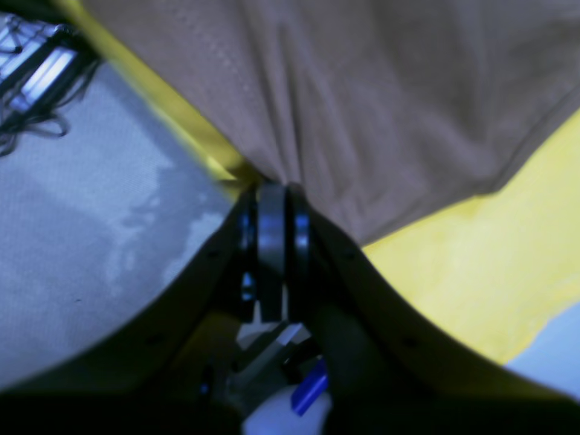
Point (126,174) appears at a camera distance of 15 centimeters.
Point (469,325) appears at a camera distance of 29 centimeters.
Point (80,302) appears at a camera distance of 18 centimeters.
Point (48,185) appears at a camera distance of 15 centimeters.
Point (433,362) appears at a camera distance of 5 centimeters.
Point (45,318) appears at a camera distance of 18 centimeters.
